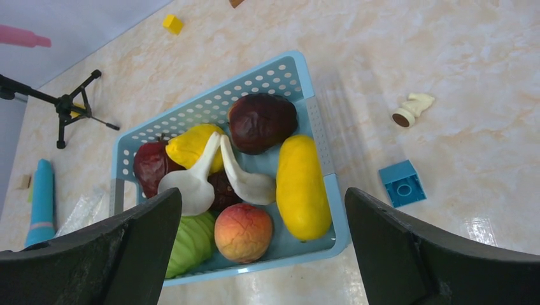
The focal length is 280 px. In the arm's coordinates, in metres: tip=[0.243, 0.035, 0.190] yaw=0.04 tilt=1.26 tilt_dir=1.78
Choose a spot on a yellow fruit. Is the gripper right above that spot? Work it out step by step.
Yellow fruit: at (300, 192)
Where the gripper would land: (332, 219)
Gap right in the image ≈ -0.025 m
Gap up in the image ≈ 0.026 m
Image right, in the arm's axes = (cos(yaw), sin(yaw)) = (cos(0.04), sin(0.04)) = (0.999, 0.040)
Image up, in the arm's axes = (-sin(yaw), cos(yaw)) = (-0.040, 0.999)
Move = gap right × image right + gap up × image up = -0.025 × (0.999, 0.040) + 0.026 × (-0.040, 0.999) = (-0.026, 0.025) m
Target = tip + move = (0.243, 0.035) + (-0.026, 0.025) = (0.217, 0.060) m
Distance to move = √((-0.026)² + 0.025²) = 0.036 m
Lined up (within 0.02 m)? 0.036 ≥ 0.02, so no
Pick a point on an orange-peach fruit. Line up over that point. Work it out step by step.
Orange-peach fruit: at (242, 232)
Where the gripper would land: (332, 219)
Gap right in the image ≈ -0.090 m
Gap up in the image ≈ -0.010 m
Image right, in the arm's axes = (cos(yaw), sin(yaw)) = (cos(0.04), sin(0.04)) = (0.999, 0.040)
Image up, in the arm's axes = (-sin(yaw), cos(yaw)) = (-0.040, 0.999)
Move = gap right × image right + gap up × image up = -0.090 × (0.999, 0.040) + (-0.010) × (-0.040, 0.999) = (-0.090, -0.014) m
Target = tip + move = (0.243, 0.035) + (-0.090, -0.014) = (0.153, 0.021) m
Distance to move = √((-0.090)² + (-0.014)²) = 0.091 m
Lined up already (within 0.02 m)? 0.091 ≥ 0.02, so no
